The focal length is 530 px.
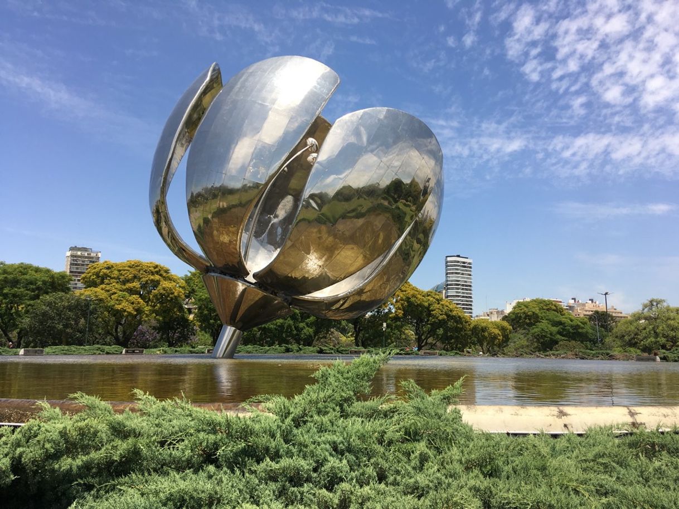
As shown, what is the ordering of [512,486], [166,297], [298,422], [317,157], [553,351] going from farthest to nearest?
[553,351]
[166,297]
[317,157]
[298,422]
[512,486]

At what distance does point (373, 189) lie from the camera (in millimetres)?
9469

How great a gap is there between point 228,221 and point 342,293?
10.9ft

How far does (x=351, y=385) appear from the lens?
13.0 feet

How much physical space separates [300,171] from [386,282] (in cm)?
323

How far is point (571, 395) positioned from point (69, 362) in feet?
43.5

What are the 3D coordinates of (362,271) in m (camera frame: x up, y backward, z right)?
(-0.40, -12.33, 0.54)

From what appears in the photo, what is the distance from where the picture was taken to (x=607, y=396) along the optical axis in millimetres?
6746

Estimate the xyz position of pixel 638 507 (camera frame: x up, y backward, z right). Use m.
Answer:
(-1.36, -2.84, 1.61)

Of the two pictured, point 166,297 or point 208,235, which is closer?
point 208,235

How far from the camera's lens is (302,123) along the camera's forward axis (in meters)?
9.87

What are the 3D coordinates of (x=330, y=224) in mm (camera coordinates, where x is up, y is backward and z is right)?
(534, -9414, -165)

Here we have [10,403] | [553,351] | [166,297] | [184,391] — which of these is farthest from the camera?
[553,351]

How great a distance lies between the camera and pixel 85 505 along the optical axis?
3023mm

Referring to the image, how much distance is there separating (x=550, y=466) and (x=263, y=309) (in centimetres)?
919

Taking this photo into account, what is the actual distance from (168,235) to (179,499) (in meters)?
9.74

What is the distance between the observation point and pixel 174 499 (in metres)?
2.86

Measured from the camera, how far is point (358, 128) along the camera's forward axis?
31.0 feet

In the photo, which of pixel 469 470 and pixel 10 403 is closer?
pixel 469 470

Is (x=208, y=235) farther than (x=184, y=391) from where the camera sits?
Yes

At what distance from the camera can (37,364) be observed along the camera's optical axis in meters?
12.9

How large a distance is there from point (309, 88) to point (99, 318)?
32458 mm

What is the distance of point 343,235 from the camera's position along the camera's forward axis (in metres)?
9.60
